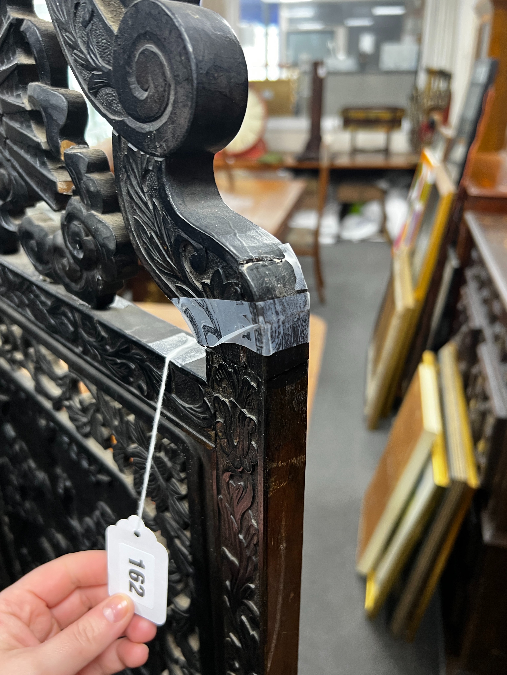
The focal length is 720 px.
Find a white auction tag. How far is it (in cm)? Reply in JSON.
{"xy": [138, 567], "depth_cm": 34.6}
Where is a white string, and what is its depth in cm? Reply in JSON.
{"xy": [153, 437], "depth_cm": 32.8}
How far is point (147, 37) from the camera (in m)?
0.273
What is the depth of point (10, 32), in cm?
32.5
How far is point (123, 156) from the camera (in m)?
0.299
